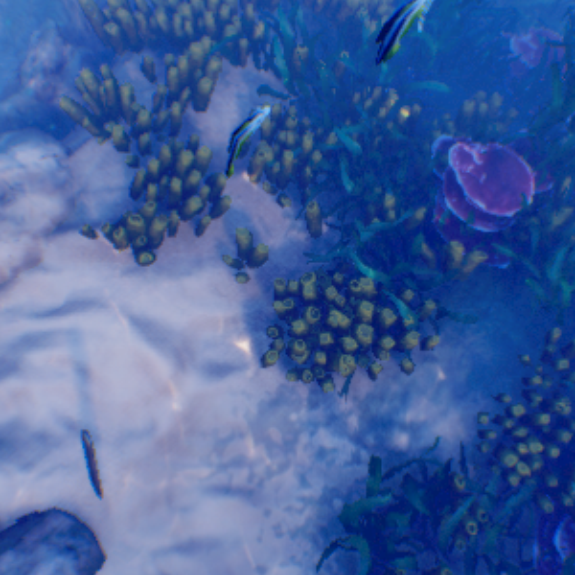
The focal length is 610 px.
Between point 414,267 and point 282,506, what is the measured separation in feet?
9.49

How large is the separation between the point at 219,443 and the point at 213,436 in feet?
0.33

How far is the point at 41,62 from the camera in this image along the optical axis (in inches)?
332

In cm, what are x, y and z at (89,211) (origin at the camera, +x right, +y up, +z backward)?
(-210, 80, -688)

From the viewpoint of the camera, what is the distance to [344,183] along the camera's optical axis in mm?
6993

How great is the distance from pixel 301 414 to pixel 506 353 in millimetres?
2432

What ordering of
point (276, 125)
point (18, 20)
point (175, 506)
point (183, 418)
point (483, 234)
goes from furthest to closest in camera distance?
point (18, 20), point (276, 125), point (483, 234), point (183, 418), point (175, 506)

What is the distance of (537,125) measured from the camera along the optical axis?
6.81 metres

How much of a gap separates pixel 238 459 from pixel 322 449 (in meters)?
0.92

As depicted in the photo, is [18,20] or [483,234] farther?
[18,20]

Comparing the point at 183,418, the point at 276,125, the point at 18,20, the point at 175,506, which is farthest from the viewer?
the point at 18,20

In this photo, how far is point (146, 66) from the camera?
7.43m

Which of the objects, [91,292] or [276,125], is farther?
[276,125]

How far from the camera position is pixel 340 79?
8038 millimetres

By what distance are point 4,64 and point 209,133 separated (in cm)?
728

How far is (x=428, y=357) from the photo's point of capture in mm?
6816

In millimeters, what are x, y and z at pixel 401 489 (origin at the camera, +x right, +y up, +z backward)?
(1271, -2226, -6556)

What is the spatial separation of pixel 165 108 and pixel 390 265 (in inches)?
128

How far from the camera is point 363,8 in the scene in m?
8.30

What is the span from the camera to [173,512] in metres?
5.93

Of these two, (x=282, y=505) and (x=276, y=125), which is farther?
(x=276, y=125)

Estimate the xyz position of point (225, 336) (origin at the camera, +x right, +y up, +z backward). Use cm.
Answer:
(-65, -54, -677)

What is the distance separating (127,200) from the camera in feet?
22.8
